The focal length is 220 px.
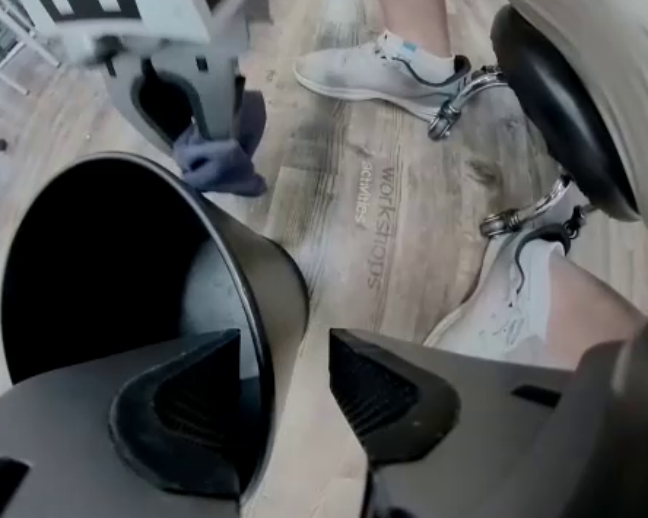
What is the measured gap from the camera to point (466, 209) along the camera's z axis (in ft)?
1.115

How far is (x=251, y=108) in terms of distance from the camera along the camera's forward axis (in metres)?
0.186

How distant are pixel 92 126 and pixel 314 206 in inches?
25.67

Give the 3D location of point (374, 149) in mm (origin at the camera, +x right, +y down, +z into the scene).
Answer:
(89, -180, 341)

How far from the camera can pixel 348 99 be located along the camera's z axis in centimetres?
34.5

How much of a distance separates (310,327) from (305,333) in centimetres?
1.1

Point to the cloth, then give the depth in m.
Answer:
(221, 159), 0.121 m

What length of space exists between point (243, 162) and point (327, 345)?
0.276 meters

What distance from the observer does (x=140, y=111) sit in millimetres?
101

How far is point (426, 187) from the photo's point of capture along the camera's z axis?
34.0cm

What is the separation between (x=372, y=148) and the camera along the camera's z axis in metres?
0.341

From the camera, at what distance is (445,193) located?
34.0cm

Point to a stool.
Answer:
[564, 107]

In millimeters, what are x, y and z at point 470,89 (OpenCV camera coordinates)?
(239, -247, 256)

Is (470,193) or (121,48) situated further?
(470,193)

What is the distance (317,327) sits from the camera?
323 millimetres

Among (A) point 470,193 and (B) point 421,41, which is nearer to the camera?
(B) point 421,41

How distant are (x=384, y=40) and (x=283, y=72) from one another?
215mm

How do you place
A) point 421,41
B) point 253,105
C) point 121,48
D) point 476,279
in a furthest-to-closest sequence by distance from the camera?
point 476,279 > point 421,41 > point 253,105 > point 121,48
